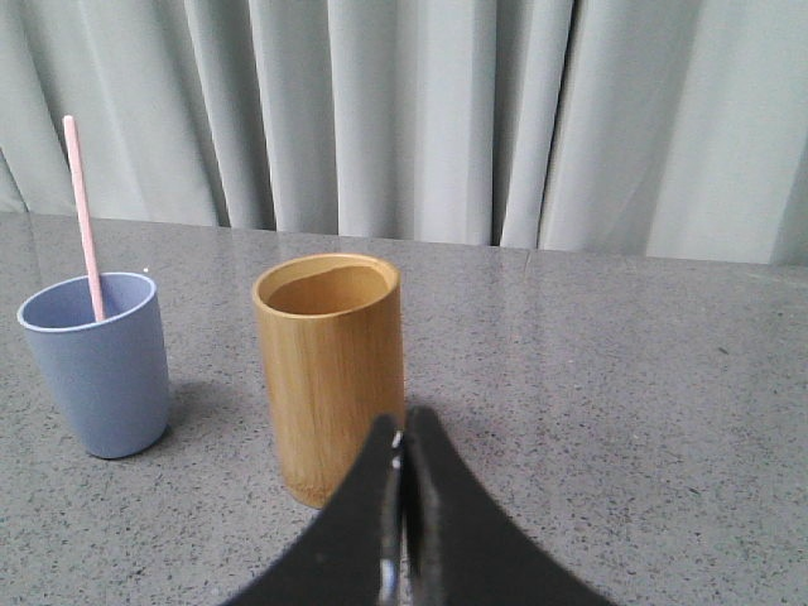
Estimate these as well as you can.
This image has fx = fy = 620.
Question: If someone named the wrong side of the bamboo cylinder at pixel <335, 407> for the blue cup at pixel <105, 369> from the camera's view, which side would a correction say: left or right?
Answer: left

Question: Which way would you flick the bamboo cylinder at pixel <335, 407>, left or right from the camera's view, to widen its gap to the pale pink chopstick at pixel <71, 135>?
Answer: right

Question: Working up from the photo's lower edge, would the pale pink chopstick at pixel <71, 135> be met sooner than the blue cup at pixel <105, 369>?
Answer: no

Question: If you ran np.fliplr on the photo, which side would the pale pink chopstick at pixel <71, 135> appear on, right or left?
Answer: right

